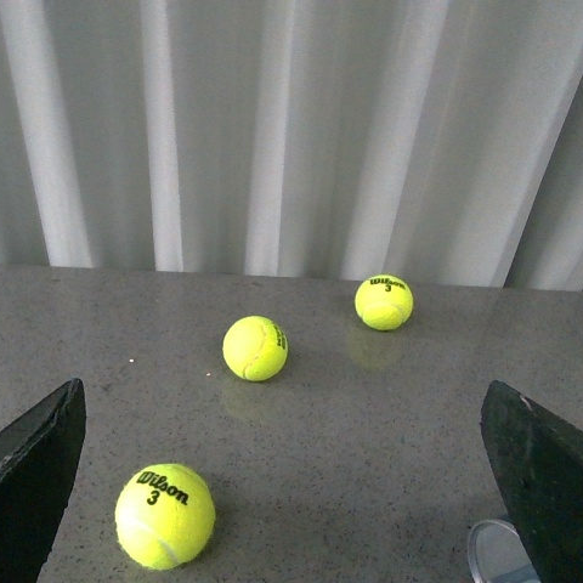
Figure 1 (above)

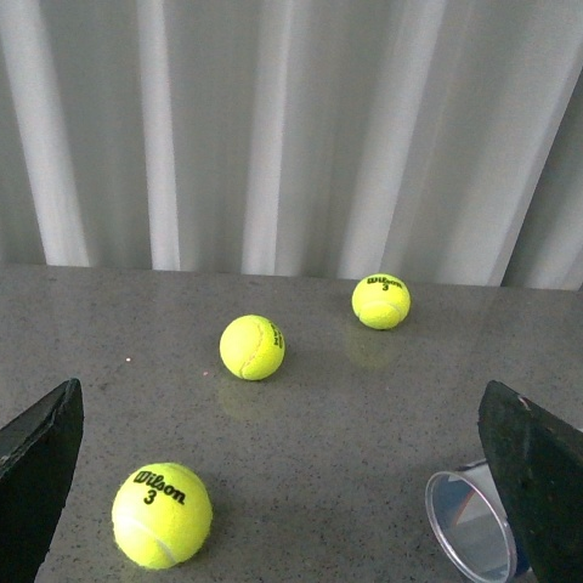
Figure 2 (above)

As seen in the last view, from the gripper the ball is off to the left.
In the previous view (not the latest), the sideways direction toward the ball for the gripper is left.
